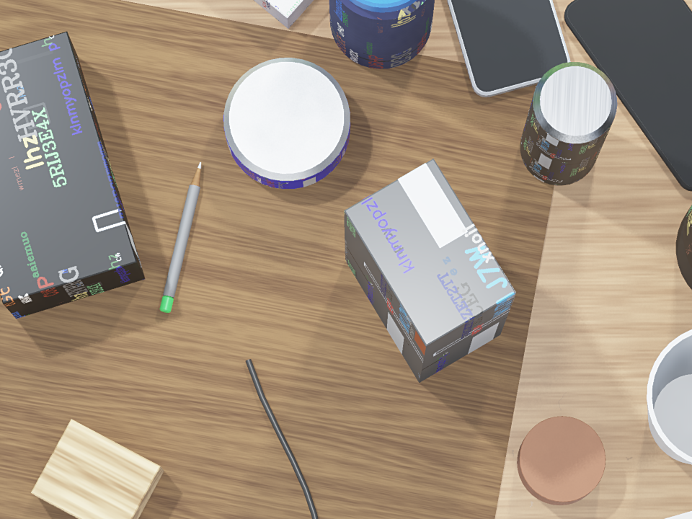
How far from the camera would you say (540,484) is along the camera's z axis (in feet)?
5.246

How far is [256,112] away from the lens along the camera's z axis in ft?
5.367

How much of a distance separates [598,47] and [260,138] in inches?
9.52

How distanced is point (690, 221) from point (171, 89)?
1.204ft

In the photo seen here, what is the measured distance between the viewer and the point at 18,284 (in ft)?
5.199

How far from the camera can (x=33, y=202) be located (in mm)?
1594

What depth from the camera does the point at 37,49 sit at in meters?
1.613

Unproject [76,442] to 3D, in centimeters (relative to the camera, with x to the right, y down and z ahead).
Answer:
(-17.6, 12.0, 159.9)

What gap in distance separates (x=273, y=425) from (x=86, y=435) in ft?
0.411

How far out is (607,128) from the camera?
153.5 centimetres

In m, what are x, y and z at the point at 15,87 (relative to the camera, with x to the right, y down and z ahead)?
(-0.218, -0.113, 1.608)

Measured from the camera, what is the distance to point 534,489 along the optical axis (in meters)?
1.598

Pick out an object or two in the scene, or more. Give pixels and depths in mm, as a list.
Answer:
- pen (181, 243): 1648 mm

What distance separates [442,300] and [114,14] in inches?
14.14

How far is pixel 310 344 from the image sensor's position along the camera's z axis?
1.643 meters
